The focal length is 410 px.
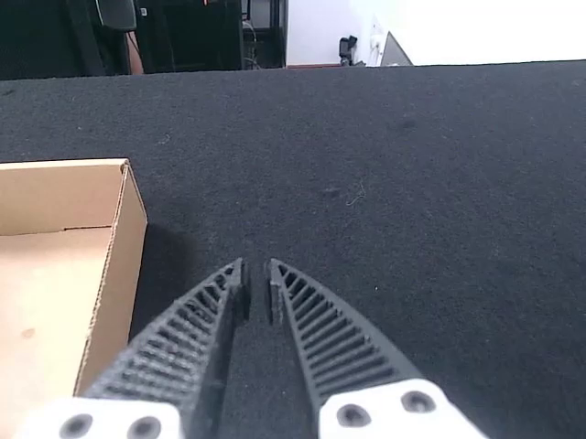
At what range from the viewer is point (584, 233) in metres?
0.267

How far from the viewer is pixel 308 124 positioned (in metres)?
0.349

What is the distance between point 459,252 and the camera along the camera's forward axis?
0.844 ft

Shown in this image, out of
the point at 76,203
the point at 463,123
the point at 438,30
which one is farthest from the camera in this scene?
the point at 438,30

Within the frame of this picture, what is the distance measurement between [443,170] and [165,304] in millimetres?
216

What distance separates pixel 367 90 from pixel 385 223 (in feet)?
0.534

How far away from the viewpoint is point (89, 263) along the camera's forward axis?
0.253 meters

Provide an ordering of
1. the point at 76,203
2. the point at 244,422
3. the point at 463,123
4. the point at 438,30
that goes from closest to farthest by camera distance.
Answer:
1. the point at 244,422
2. the point at 76,203
3. the point at 463,123
4. the point at 438,30

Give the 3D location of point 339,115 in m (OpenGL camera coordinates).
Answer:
(0.045, 0.086, -0.357)

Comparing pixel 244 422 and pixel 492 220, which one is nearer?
pixel 244 422

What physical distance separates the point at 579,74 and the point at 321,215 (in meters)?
0.316

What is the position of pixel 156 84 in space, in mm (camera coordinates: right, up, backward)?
(-123, 123, -393)

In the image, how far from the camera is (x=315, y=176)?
0.306 metres

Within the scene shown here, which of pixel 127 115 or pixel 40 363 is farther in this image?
pixel 127 115

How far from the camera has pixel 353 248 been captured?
0.260 m

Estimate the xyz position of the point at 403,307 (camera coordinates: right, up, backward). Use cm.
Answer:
(6.5, -5.2, -23.2)

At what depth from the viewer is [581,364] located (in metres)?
0.210

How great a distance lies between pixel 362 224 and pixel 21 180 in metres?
0.204

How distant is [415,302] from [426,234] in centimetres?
5.2

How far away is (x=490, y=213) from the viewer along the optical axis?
27.9 centimetres

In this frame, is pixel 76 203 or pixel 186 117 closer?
pixel 76 203

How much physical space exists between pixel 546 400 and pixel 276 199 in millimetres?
188

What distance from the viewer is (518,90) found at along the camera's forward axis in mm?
380
